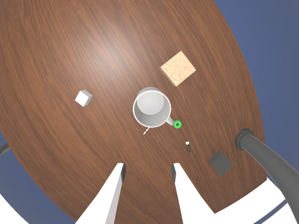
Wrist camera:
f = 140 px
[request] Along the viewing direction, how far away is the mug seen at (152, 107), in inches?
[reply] Around 17.1 in.
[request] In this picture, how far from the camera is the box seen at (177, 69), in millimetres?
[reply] 364 mm from the camera.
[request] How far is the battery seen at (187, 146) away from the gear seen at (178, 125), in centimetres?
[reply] roughly 8.6 cm
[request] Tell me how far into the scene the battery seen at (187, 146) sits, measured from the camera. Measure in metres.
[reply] Around 0.464 m.
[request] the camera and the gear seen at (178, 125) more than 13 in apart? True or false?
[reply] True
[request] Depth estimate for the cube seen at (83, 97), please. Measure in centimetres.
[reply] Depth: 39.0 cm.
